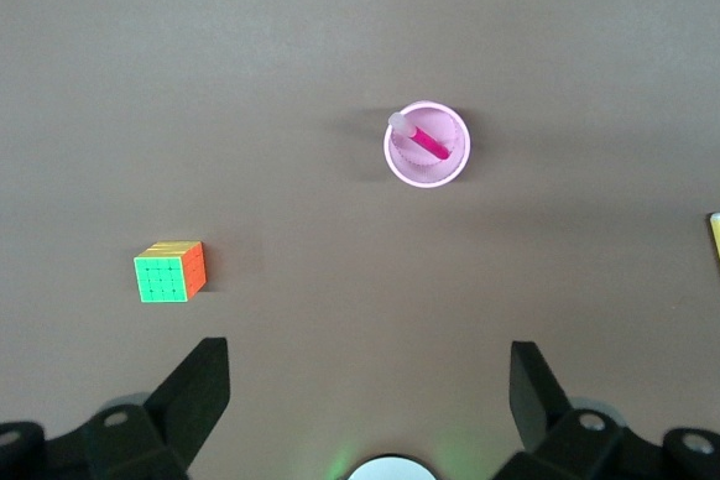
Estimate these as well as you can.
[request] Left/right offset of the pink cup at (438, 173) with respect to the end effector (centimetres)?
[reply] Close to 5.4 centimetres right.
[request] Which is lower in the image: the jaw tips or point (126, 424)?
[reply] Point (126, 424) is lower in the image.
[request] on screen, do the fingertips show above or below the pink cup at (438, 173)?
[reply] In the photo, the fingertips are below the pink cup at (438, 173).
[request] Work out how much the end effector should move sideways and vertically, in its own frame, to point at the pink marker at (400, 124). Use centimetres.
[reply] It's 1.1 centimetres right and 9.8 centimetres up in the gripper's frame.
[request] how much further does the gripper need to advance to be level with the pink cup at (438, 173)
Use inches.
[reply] Approximately 15.3 inches.
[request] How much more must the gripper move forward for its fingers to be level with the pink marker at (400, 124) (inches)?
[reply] I'd say 13.1 inches.
